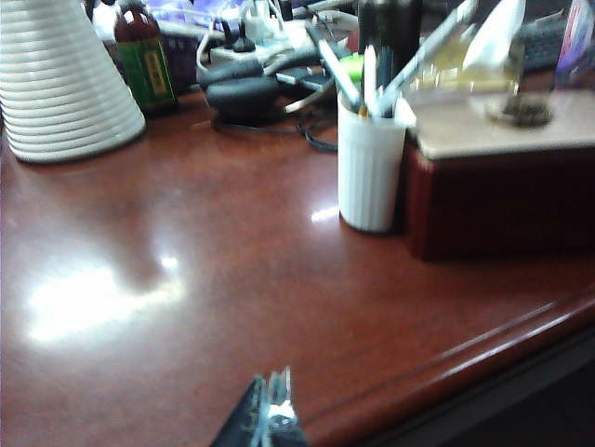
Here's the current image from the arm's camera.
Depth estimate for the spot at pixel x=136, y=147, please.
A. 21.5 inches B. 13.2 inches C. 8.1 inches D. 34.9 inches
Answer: A
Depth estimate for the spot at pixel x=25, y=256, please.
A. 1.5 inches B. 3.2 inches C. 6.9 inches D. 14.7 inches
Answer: D
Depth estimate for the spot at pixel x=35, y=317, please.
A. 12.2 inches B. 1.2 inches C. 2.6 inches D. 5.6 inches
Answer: A
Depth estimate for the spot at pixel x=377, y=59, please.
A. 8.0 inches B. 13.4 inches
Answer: B
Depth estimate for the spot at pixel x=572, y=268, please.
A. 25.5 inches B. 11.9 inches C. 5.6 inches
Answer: B
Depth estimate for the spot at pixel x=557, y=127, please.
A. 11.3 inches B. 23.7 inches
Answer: A
